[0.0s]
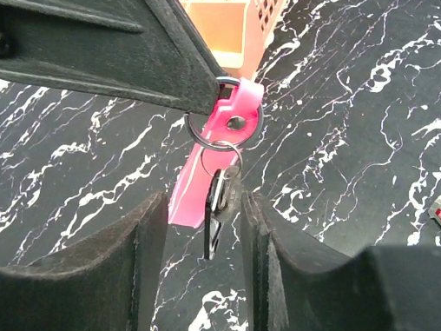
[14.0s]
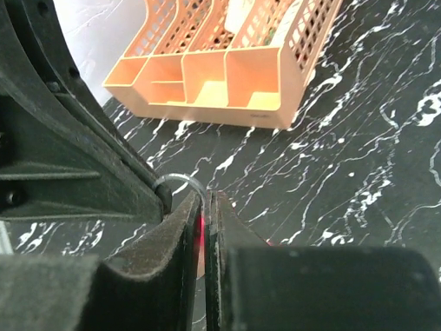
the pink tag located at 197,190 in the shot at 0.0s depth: 6.1 inches
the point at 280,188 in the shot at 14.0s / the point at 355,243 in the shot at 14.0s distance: 4.3 inches
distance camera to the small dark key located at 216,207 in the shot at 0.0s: 5.7 inches
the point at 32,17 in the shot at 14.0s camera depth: 5.9 inches
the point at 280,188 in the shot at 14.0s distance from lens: 16.2 inches
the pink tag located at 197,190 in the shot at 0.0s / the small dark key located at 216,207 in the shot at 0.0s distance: 0.6 inches
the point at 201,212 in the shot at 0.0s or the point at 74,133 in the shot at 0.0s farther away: the point at 74,133 in the shot at 0.0s
